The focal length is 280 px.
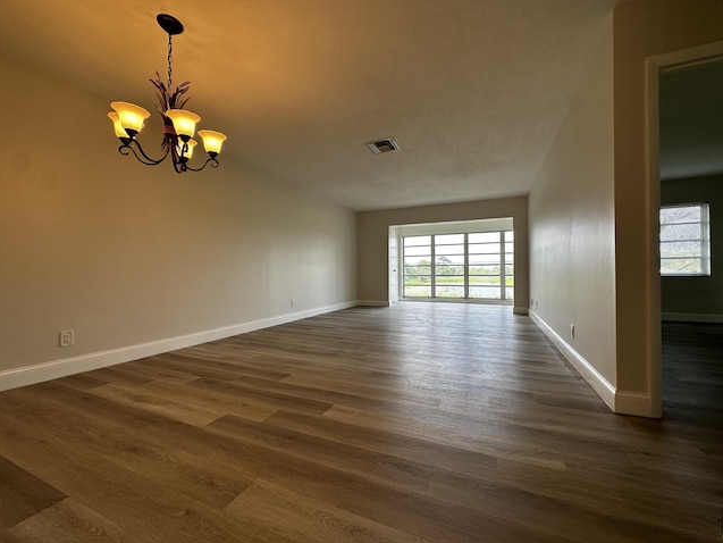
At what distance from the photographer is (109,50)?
213 centimetres

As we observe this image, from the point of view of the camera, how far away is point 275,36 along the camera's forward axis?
1.99m

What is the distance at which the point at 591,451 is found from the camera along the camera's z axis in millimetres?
1405

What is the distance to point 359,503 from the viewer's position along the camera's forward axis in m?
1.09

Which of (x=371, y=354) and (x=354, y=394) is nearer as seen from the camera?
(x=354, y=394)

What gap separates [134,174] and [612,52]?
13.7 feet

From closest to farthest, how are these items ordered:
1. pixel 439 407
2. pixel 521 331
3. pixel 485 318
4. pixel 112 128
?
pixel 439 407 → pixel 112 128 → pixel 521 331 → pixel 485 318

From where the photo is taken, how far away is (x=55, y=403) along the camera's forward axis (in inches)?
76.7

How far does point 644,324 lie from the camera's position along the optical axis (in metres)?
1.71

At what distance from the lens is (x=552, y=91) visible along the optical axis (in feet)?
8.51

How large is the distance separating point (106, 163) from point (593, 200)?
14.2 feet

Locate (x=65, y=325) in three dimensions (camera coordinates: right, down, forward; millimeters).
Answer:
(-2635, 482, 2520)

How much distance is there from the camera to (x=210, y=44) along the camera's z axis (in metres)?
2.05

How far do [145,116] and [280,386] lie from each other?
215 cm

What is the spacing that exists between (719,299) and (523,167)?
4065mm

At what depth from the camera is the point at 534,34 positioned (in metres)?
1.96

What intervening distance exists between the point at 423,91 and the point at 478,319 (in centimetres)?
400

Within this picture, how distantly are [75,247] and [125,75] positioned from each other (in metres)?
1.57

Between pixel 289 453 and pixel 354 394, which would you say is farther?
pixel 354 394

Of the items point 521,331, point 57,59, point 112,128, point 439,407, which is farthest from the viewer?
point 521,331

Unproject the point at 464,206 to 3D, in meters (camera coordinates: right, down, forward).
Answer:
(2.41, -1.51, 6.62)

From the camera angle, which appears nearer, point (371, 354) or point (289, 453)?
point (289, 453)

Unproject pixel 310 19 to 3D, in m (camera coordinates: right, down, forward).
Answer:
(-0.33, -1.64, 1.86)
